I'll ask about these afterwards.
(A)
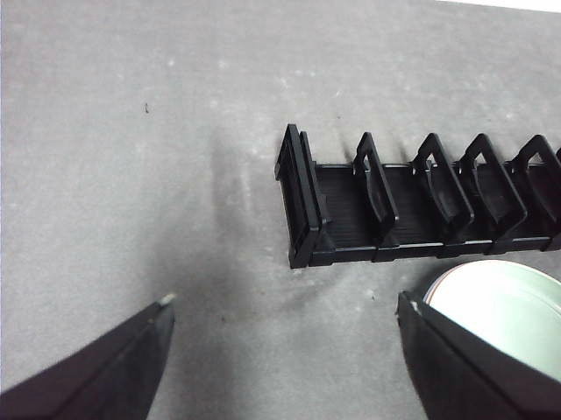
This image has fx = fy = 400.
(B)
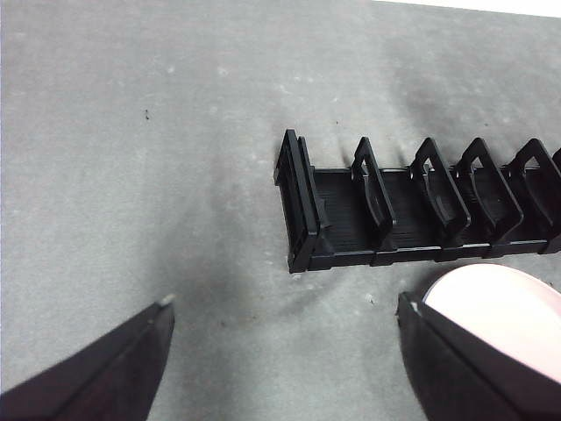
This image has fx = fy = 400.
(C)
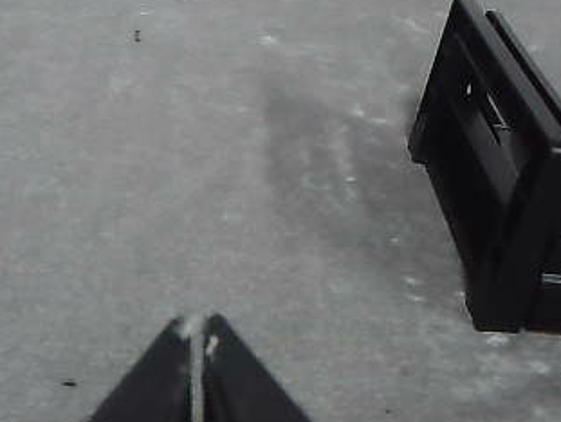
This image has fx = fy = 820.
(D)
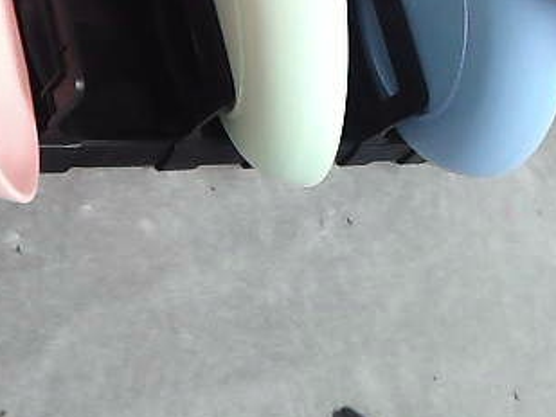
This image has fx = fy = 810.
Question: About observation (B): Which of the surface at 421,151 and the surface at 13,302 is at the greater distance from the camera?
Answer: The surface at 421,151, by depth.

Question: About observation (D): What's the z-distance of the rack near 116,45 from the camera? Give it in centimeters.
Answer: Looks like 41.5 cm.

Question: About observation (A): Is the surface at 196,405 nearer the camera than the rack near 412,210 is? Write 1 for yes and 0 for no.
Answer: 1

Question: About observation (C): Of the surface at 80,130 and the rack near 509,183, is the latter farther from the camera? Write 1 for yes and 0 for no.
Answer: 0

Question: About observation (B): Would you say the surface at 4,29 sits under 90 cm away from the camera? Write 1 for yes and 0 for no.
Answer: 1

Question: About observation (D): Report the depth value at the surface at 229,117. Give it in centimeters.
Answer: Roughly 38.7 cm from the viewpoint.

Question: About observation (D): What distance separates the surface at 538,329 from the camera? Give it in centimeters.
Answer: Around 58.4 cm.

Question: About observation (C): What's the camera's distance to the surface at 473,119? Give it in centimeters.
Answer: Roughly 34.0 cm from the viewpoint.

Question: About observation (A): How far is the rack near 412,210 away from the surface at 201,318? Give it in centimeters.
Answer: Straight line: 24.8 cm.

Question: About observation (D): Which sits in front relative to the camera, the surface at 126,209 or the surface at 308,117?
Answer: That would be the surface at 308,117.

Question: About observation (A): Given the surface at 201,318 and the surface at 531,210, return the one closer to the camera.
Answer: The surface at 201,318 sits closer.

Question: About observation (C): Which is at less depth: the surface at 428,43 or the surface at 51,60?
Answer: That would be the surface at 51,60.

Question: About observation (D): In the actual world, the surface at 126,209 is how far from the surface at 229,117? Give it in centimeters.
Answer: Approximately 7.1 cm.

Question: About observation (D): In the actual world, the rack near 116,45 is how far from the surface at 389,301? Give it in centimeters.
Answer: About 22.2 cm, straight-line.

